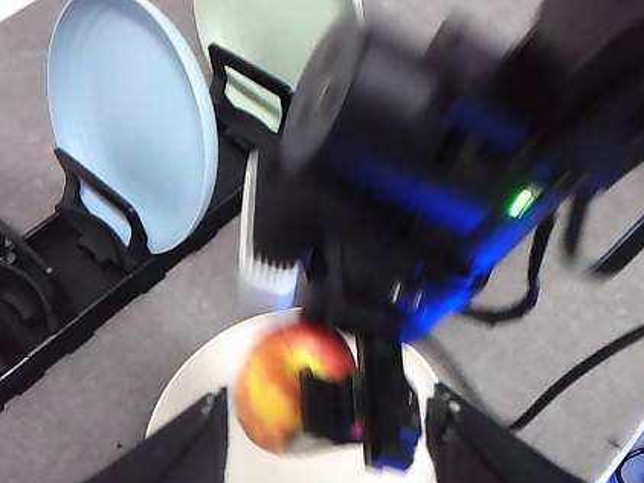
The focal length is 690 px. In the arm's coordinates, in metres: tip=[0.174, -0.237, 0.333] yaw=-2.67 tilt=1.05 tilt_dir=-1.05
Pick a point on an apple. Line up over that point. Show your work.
Apple: pixel (267, 385)
Spot straight below the gripper: below the picture
Gap right in the picture ~ -0.036 m
Gap up in the picture ~ 0.075 m
Picture right, in the arm's axes = (cos(yaw), sin(yaw)) = (cos(-2.67), sin(-2.67)) = (-0.891, -0.454)
Picture up, in the arm's axes = (-sin(yaw), cos(yaw)) = (0.454, -0.891)
Move = gap right * picture right + gap up * picture up = -0.036 * (-0.891, -0.454) + 0.075 * (0.454, -0.891) = (0.066, -0.050) m
Goal = tip + move = (0.174, -0.237) + (0.066, -0.050) = (0.240, -0.287) m
Distance to move = sqrt(0.066**2 + (-0.050)**2) = 0.083 m
Lined up before the move (within 0.02 m)? 0.083 >= 0.02, so no
